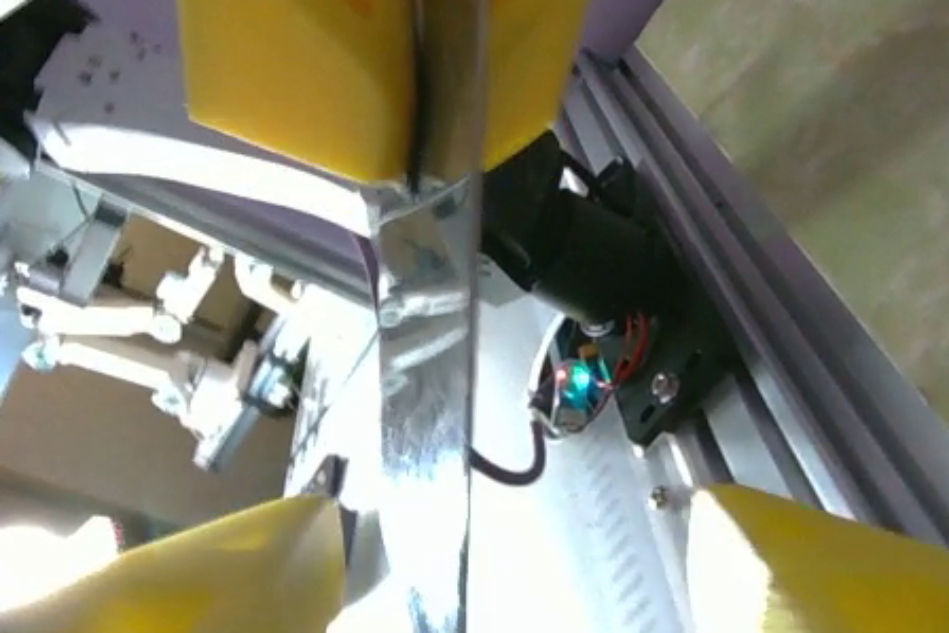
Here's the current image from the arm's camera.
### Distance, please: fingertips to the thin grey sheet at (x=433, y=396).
That's about 0.018 meters.

